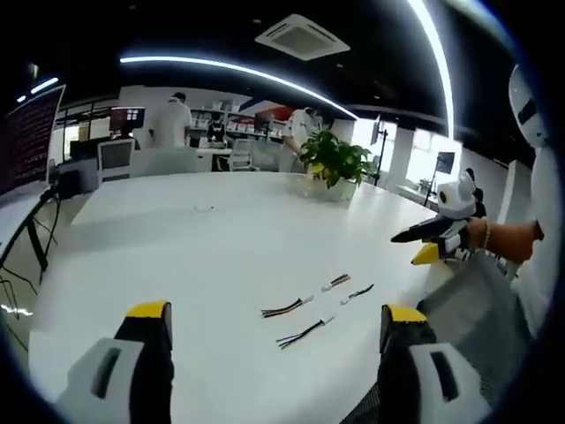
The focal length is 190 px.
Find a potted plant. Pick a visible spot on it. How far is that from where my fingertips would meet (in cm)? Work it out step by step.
Where the fingertips would meet: at (277, 290), depth ≈ 12.4 cm
Potted plant: at (338, 163), depth ≈ 77.4 cm
Ahead = object depth - fingertip depth = 77.4 - 12.4 = 65.0 cm
Right of the fingertips ≈ 25.5 cm
Down from the fingertips ≈ -29.1 cm
Straight-line distance = √(ahead² + right² + down²) = √(65.0² + 25.5² + (-29.1)²) = 75.6 cm
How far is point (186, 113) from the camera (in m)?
2.207
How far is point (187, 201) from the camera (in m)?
0.588
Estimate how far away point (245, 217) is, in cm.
54.1
